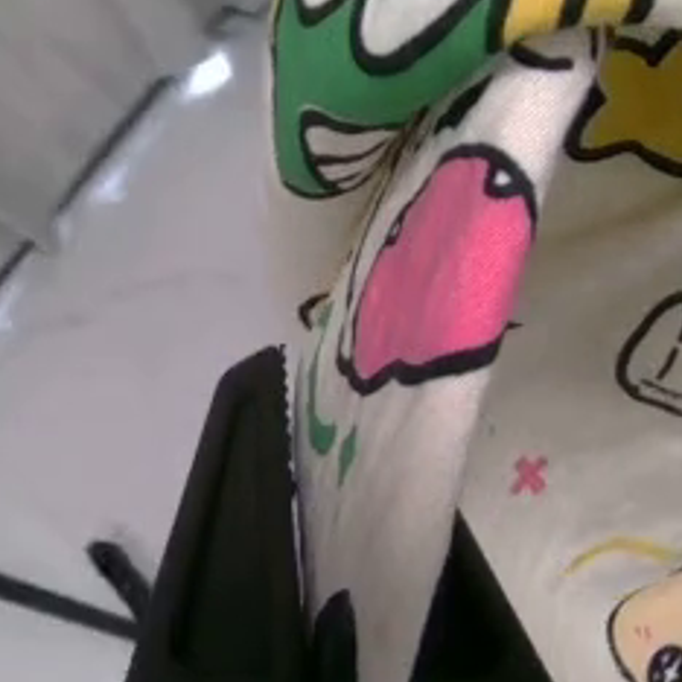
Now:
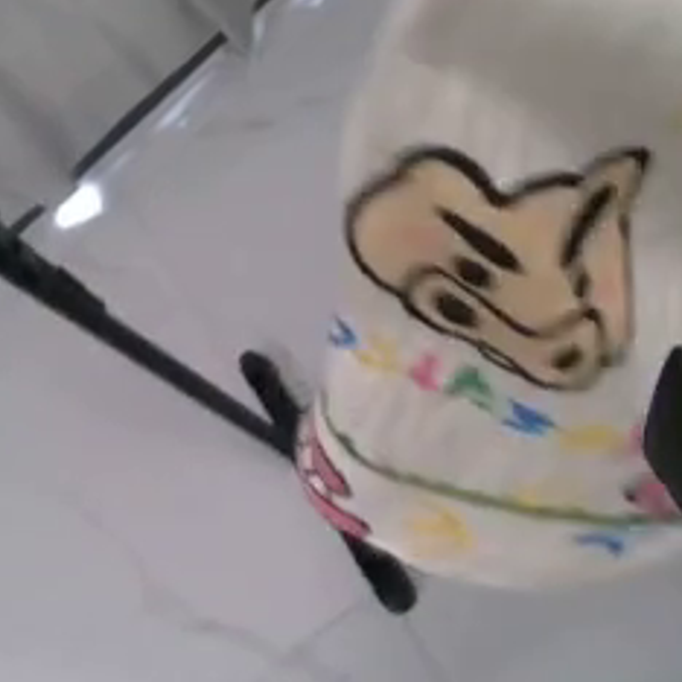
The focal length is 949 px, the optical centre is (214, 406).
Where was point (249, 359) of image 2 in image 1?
[97, 548]
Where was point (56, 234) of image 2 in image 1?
out of view
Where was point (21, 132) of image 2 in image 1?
out of view
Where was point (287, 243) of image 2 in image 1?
[118, 428]
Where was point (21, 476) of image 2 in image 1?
out of view
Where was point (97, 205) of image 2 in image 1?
out of view
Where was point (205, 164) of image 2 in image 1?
[31, 363]
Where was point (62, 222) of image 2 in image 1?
out of view
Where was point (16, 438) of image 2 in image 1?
out of view
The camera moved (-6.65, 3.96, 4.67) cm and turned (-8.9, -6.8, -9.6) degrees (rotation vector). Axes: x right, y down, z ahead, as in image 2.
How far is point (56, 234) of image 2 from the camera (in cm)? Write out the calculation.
Match in image 1: out of view, so can't triangulate
Depth ≈ 162.0 cm
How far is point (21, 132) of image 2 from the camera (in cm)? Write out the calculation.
Match in image 1: out of view, so can't triangulate
Depth ≈ 152.9 cm
